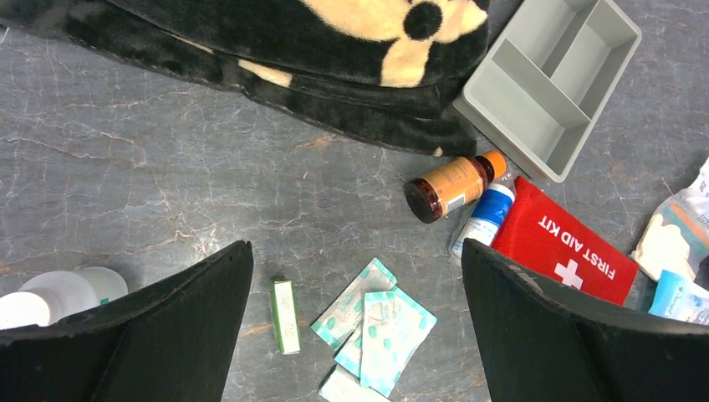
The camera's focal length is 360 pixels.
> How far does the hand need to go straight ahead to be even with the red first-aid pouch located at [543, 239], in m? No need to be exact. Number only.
0.13
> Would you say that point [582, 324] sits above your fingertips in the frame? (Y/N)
N
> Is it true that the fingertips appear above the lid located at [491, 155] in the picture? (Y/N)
N
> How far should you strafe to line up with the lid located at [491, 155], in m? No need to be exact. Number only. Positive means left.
-0.13
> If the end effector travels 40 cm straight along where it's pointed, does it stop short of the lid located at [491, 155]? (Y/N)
N
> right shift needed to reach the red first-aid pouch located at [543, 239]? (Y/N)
Y
